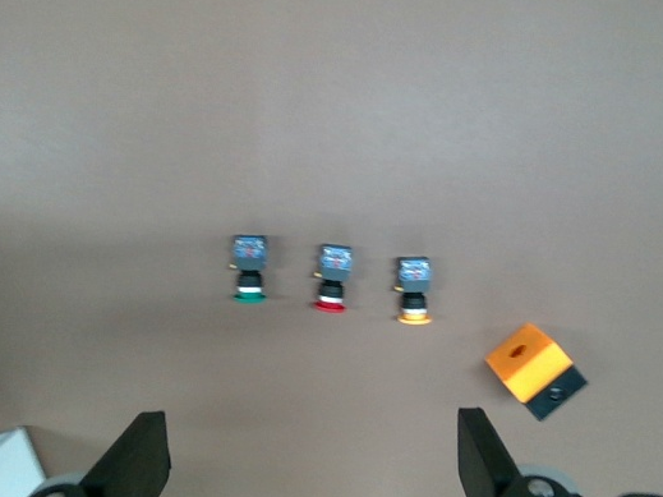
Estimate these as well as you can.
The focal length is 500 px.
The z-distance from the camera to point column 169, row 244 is 59.4 cm.
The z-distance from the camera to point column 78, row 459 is 63.8 cm.
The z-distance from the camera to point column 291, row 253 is 59.4 cm.
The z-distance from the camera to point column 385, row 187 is 57.9 cm.
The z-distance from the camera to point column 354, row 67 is 55.7 cm.
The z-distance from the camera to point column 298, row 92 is 56.2 cm.
